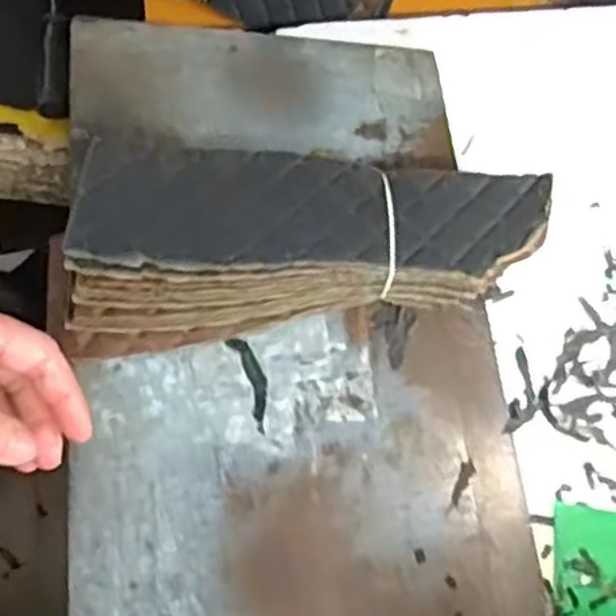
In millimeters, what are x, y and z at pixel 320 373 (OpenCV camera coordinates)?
(7, 37, 490)

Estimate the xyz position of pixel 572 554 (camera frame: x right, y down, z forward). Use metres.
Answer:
(0.146, 0.136, 0.477)

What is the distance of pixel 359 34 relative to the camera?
0.58 m

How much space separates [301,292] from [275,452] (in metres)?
0.09

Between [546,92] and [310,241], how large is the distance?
9.98 inches

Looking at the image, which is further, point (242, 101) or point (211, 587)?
point (242, 101)

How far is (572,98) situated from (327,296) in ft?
0.86

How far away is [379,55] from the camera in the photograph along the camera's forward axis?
57.4 centimetres

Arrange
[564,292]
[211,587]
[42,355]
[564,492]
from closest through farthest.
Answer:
[42,355], [211,587], [564,492], [564,292]

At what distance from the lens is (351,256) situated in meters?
0.45

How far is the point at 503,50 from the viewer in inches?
23.86

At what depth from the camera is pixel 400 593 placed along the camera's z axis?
1.499 feet

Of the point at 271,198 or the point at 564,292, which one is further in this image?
the point at 564,292

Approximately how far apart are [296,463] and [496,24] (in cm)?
36.4

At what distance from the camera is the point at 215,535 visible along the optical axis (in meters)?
0.45

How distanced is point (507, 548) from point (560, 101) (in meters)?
0.32

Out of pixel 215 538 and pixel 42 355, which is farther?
pixel 215 538

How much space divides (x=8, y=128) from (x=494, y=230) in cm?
34.3

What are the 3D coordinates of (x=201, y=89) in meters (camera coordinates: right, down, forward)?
(-0.071, -0.145, 0.542)

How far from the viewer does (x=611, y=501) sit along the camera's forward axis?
19.45 inches

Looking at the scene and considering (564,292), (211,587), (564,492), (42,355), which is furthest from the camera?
(564,292)

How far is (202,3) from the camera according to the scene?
24.64 inches

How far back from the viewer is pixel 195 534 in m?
0.45
